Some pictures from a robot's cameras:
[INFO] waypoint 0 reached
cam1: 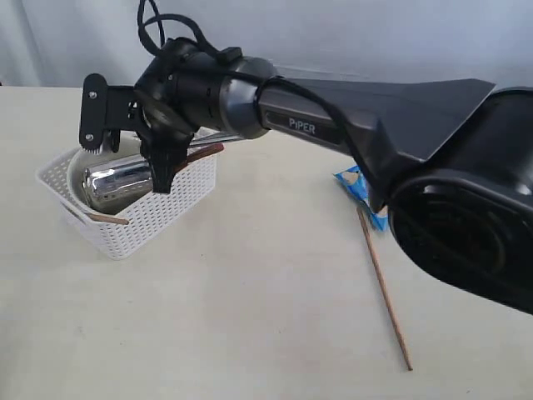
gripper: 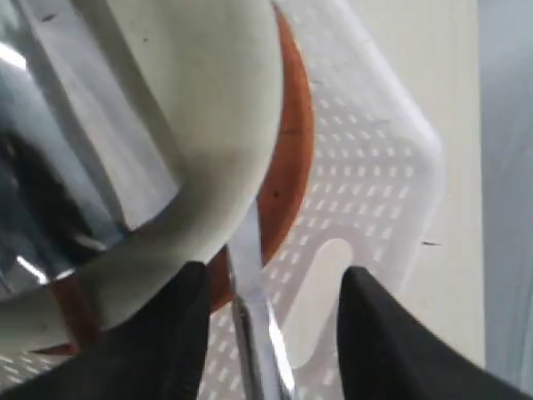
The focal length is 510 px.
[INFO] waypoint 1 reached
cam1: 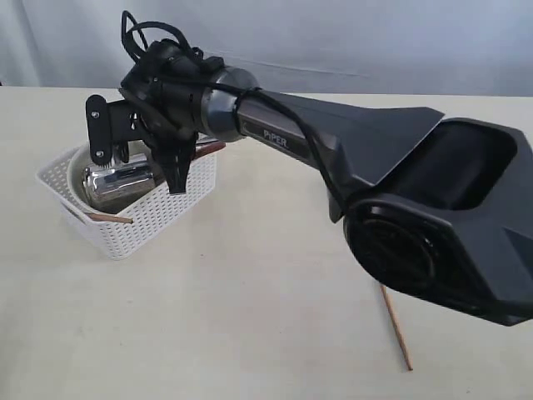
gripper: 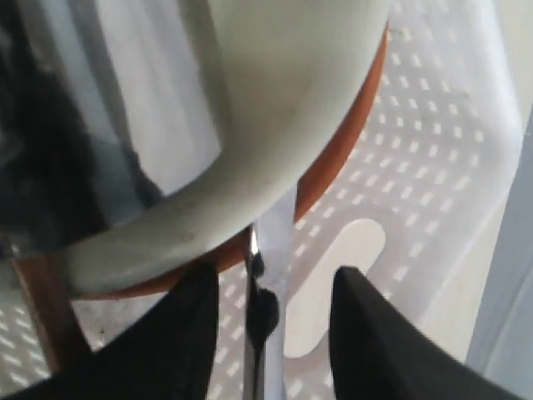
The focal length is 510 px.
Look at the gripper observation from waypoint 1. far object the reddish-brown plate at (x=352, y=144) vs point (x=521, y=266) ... Point (x=521, y=266)
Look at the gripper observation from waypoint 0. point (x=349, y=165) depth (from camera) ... 0.223 meters
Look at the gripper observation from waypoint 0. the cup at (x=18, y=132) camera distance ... 0.097 meters
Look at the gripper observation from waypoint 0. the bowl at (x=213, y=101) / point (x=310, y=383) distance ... 0.105 meters
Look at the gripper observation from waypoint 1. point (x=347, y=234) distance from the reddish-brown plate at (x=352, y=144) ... 0.038 meters
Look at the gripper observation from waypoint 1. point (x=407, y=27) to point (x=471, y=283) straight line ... 0.258 meters
